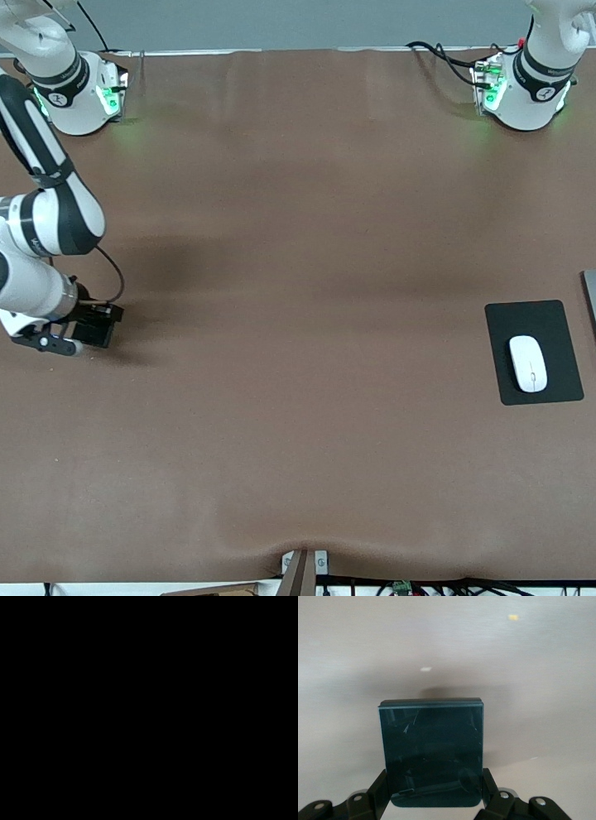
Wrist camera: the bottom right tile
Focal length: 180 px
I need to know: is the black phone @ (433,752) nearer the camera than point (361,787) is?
Yes
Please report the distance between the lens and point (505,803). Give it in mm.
Roughly 101 millimetres
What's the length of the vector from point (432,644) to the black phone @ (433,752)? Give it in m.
Roughly 0.089 metres
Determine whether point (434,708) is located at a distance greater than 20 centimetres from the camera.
No
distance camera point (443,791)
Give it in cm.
Roughly 14.4 centimetres
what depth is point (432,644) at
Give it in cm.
Roughly 15.2 centimetres
